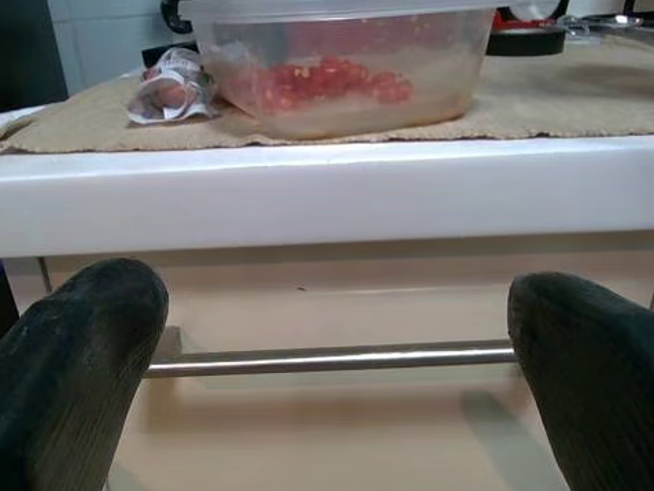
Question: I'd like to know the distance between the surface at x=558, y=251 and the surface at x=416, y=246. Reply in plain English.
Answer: It's about 2.6 inches.

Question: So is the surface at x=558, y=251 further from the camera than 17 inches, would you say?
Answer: no

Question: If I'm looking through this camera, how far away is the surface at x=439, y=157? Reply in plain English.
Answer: I'd estimate 9.0 inches.

